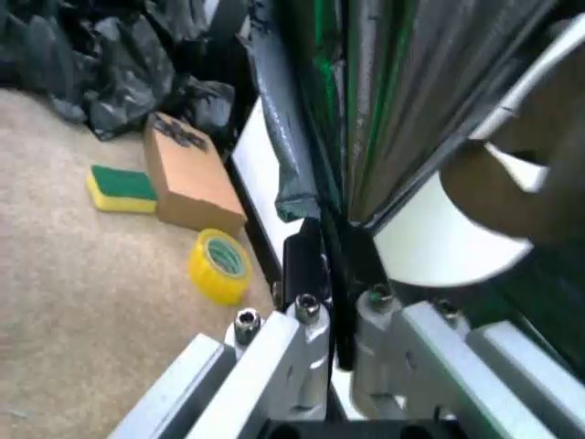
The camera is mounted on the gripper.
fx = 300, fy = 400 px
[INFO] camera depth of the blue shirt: Not in this picture
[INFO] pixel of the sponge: column 121, row 189
